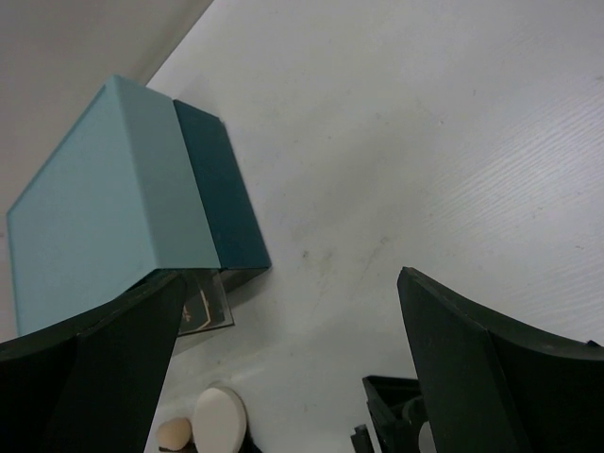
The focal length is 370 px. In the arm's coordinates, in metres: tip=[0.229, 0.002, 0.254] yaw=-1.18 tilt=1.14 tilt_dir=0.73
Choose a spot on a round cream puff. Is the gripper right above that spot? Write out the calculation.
Round cream puff: pixel (220, 419)
Where the gripper would land: (451, 280)
Gap right in the picture ≈ -0.285 m
Gap up in the picture ≈ -0.167 m
Picture right, in the arm's axes = (cos(yaw), sin(yaw)) = (cos(-1.18), sin(-1.18)) = (0.381, -0.925)
Picture up, in the arm's axes = (-sin(yaw), cos(yaw)) = (0.925, 0.381)
Move = gap right × picture right + gap up × picture up = -0.285 × (0.381, -0.925) + (-0.167) × (0.925, 0.381) = (-0.263, 0.200) m
New position = tip + move = (0.229, 0.002) + (-0.263, 0.200) = (-0.034, 0.202) m
Length of the move = √((-0.263)² + 0.200²) = 0.330 m
Lined up (within 0.02 m)? 0.330 ≥ 0.02, so no
